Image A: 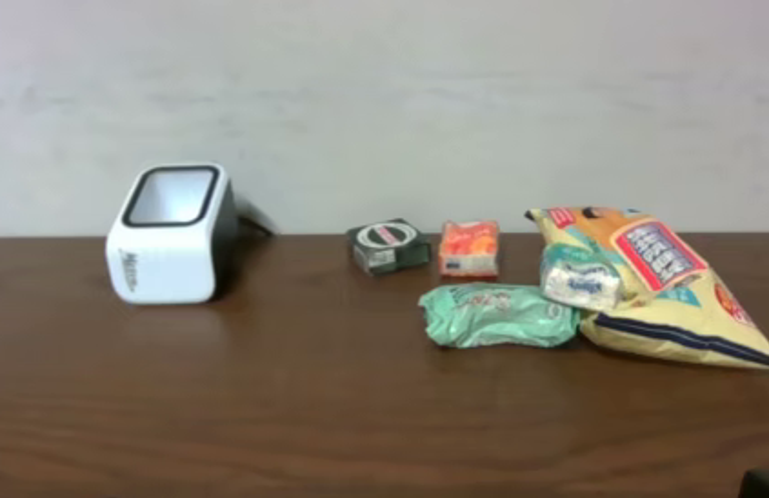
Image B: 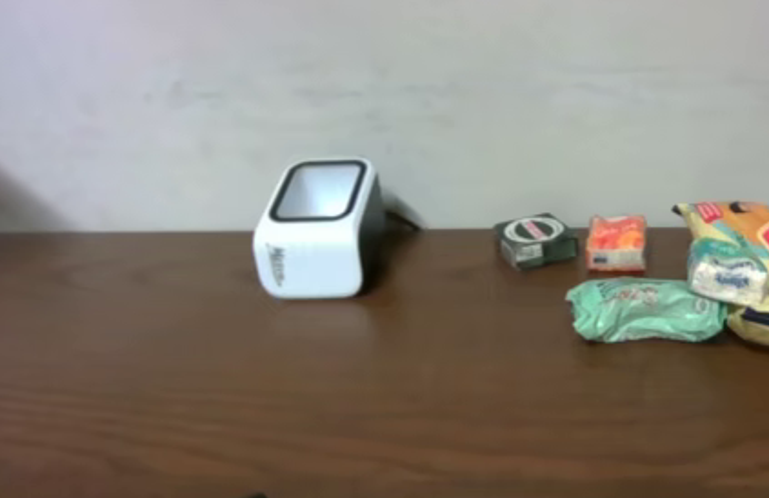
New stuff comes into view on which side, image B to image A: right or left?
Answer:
right
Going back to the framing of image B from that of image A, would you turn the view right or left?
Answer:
left
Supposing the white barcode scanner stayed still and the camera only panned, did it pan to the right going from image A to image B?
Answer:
no
